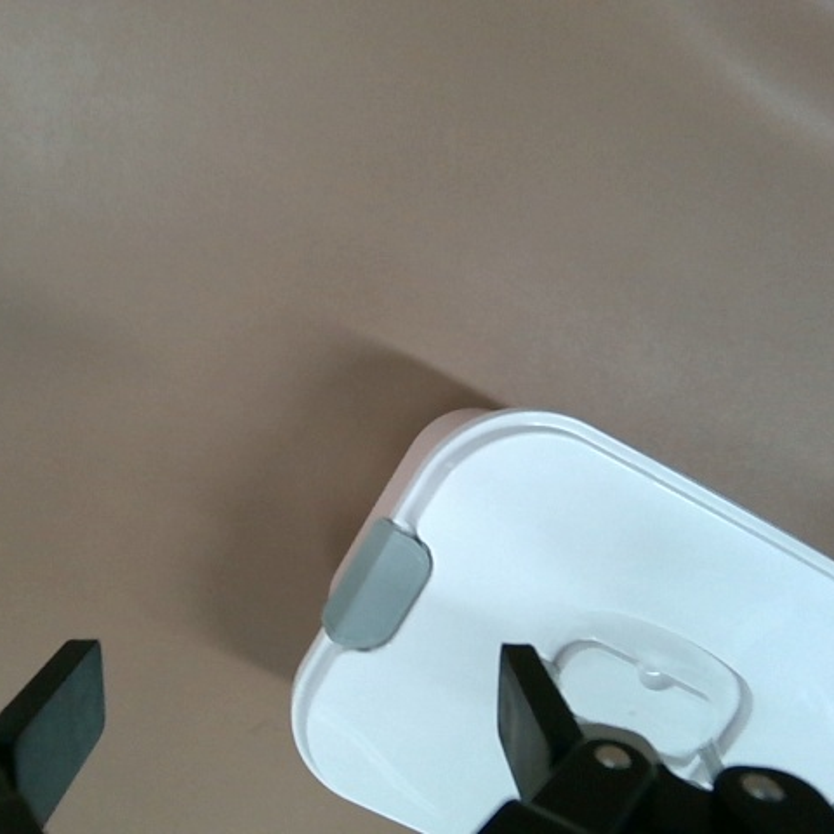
**L/R offset to the lid from the tips, in centimetres?**
Right by 18.9 centimetres

**Quick check: fingertips to the lid, along the approach axis, how far, in centimetres?**
About 17.9 centimetres

